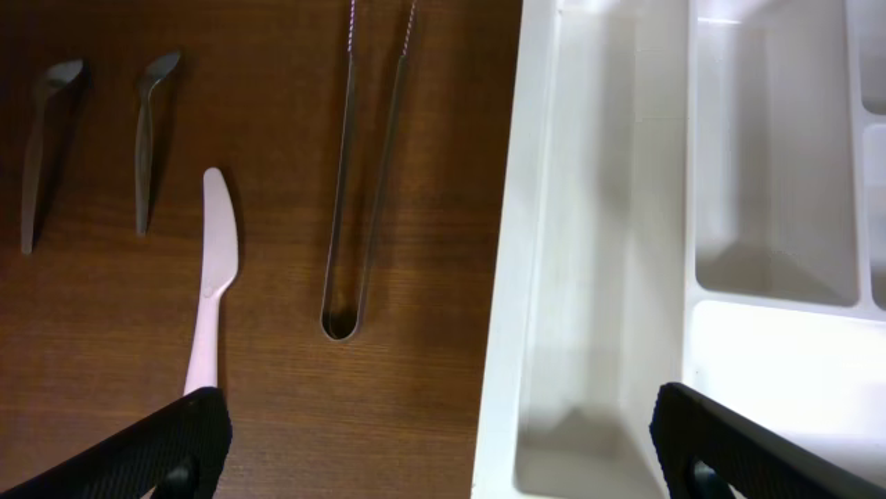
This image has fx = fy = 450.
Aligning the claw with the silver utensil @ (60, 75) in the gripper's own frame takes 25.8 centimetres to the left and 4.6 centimetres up.
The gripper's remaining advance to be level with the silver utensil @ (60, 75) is 25.0 centimetres.
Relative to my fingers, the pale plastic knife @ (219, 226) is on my left.
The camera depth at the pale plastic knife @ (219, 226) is 27.7 centimetres.
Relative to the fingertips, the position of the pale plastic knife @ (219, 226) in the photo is higher.
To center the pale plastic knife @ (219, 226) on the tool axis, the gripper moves 13.9 centimetres to the left and 3.6 centimetres down.
